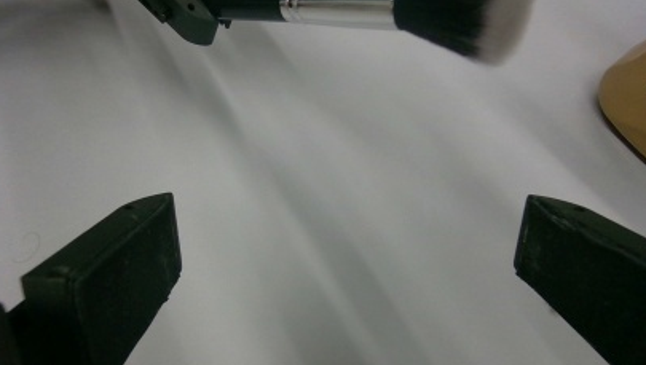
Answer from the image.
- Tell me the distance from the camera to the surface at (541,340).
- The surface at (541,340) sits 14 centimetres from the camera.
- Is the camera more than 30 centimetres away from the surface at (279,187)?
- No.
- Does the surface at (589,61) sit beyond the 50 centimetres mark from the camera?
- No.
- Tell me the distance from the camera to the surface at (573,214).
- Relative to the camera, the surface at (573,214) sits at a depth of 8 centimetres.
- depth of the surface at (99,90)
- From the viewpoint of this photo, the surface at (99,90) is 20 centimetres away.
- Are the camera and the surface at (378,168) more than 30 centimetres apart?
- No.
- What's the z-distance of the surface at (0,101) from the camera?
- In camera coordinates, the surface at (0,101) has a depth of 20 centimetres.
- Checking: how far is the surface at (589,61) from the surface at (99,90)?
- From the surface at (589,61) to the surface at (99,90) it is 29 centimetres.
